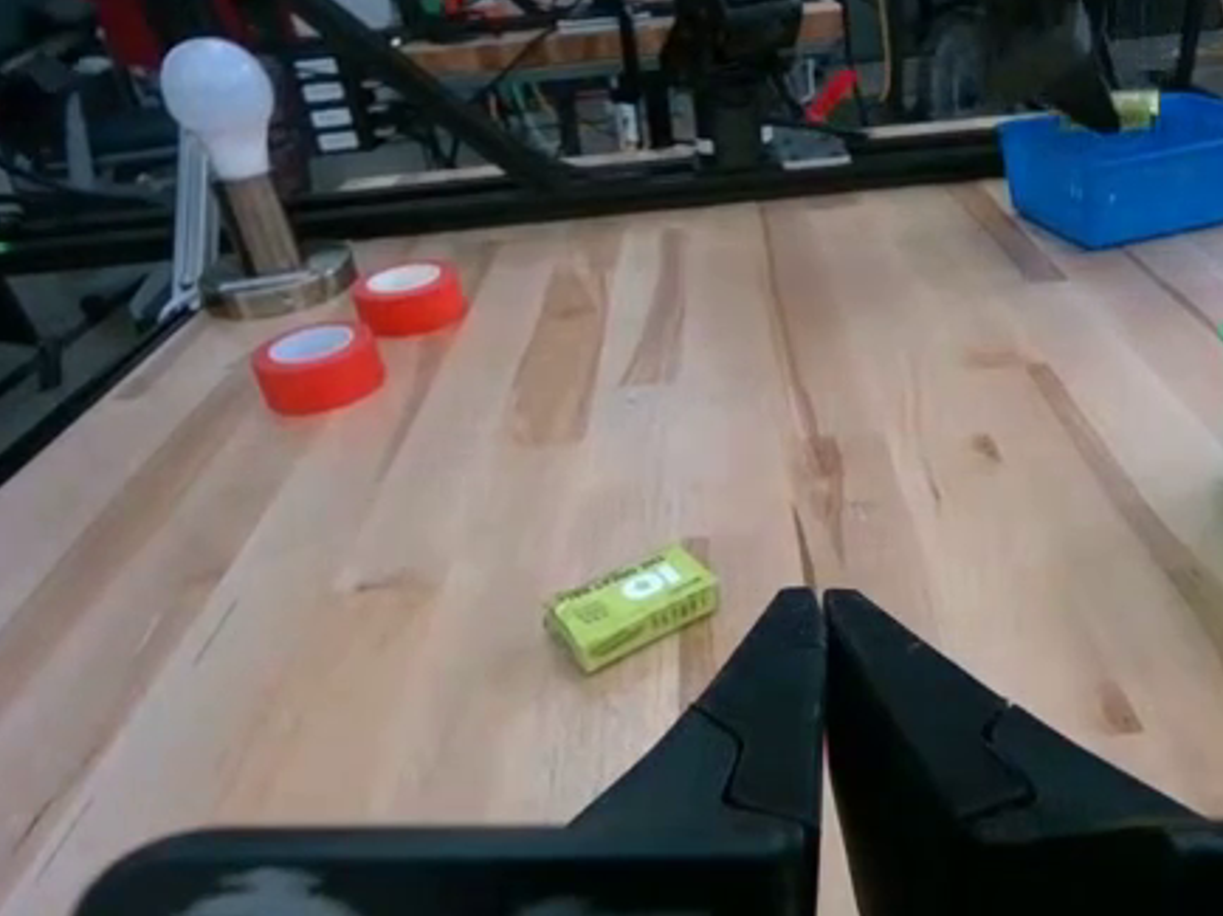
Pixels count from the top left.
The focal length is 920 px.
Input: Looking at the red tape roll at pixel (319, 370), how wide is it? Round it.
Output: Roughly 2 in.
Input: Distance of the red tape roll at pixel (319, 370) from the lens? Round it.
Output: Roughly 18 in.
